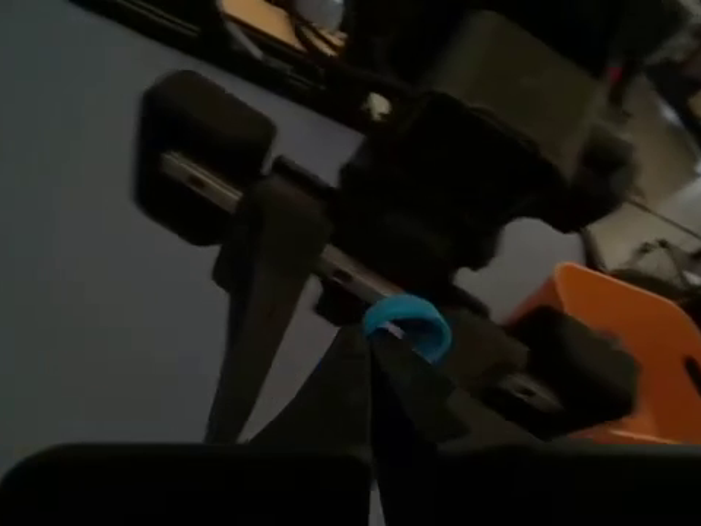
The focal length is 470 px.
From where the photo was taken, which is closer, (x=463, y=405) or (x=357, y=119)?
(x=463, y=405)

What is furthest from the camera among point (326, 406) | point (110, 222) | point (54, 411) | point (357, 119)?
point (357, 119)

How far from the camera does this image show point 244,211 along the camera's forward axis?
13.8 centimetres

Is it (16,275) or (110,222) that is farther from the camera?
(110,222)

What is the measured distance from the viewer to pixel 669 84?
533.4 centimetres

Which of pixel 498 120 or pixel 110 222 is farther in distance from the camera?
pixel 110 222

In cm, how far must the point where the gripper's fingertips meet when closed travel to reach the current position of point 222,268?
5.7

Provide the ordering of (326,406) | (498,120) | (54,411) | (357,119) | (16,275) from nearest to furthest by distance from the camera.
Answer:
1. (326,406)
2. (498,120)
3. (54,411)
4. (16,275)
5. (357,119)

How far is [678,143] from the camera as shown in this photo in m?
4.682

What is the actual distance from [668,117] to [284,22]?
18.852ft

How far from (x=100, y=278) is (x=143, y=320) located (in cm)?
3.8

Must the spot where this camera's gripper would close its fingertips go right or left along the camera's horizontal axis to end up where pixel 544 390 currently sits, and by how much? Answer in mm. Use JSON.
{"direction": "right", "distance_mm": 59}

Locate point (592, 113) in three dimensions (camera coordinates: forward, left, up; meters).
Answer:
(0.134, -0.066, 0.041)

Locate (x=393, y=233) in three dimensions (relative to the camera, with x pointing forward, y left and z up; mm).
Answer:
(154, -13, 10)

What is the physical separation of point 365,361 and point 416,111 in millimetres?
83

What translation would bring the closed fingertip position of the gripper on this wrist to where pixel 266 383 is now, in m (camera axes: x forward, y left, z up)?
(0.189, 0.057, -0.058)

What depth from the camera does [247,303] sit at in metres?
0.128

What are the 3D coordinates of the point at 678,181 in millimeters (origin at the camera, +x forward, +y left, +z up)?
(4019, -2662, 659)

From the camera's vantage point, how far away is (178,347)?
0.281 metres

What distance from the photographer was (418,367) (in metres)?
0.083

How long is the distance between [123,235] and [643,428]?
50.2 cm

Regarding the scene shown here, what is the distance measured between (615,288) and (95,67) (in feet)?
1.678

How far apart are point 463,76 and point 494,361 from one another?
83 mm

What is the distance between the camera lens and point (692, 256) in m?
3.066

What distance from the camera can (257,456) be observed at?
3.4cm

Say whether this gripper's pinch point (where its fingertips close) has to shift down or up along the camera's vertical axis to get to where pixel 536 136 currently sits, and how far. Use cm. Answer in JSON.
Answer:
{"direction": "up", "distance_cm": 5.2}

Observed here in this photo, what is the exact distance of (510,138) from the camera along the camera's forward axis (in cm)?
12.9
